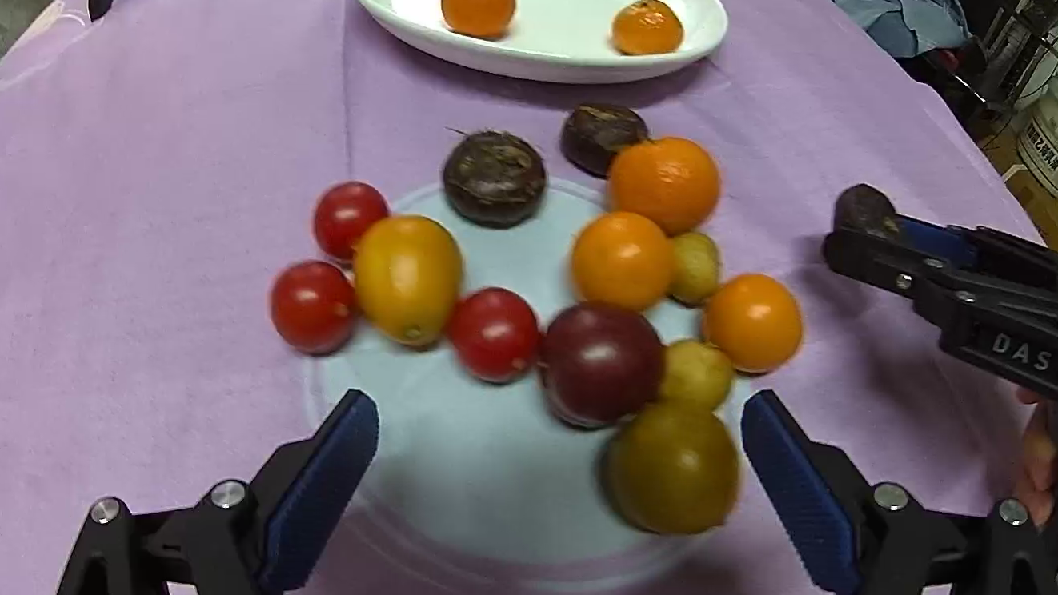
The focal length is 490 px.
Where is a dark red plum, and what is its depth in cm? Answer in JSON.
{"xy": [602, 363], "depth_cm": 13.1}
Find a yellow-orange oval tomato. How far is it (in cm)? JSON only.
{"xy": [407, 279], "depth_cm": 14.1}
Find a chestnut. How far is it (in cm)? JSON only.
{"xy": [866, 213], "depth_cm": 16.8}
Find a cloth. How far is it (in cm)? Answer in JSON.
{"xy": [478, 503], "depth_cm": 13.1}
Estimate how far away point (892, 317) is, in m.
0.20
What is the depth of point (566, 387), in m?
0.13
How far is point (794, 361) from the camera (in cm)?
17.8
